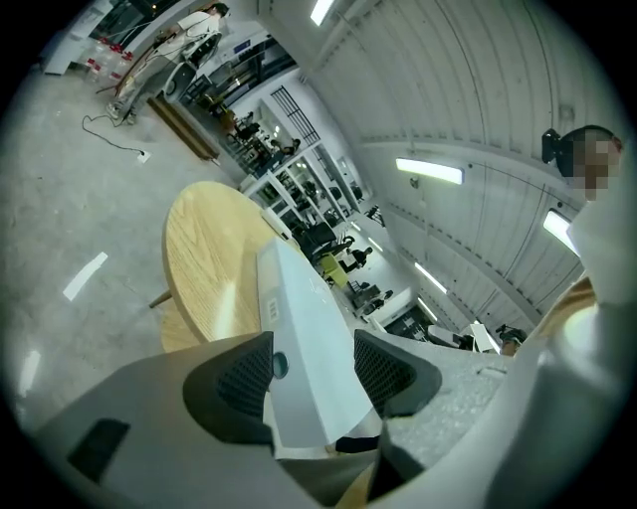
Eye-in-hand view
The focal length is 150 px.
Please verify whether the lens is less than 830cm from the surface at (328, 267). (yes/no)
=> yes
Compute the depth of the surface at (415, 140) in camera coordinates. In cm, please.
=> 174.9cm
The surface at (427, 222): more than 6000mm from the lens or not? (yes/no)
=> no
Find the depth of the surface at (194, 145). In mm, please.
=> 1828mm
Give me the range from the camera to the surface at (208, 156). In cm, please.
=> 217.6cm
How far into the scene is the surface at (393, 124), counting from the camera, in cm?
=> 198.7cm
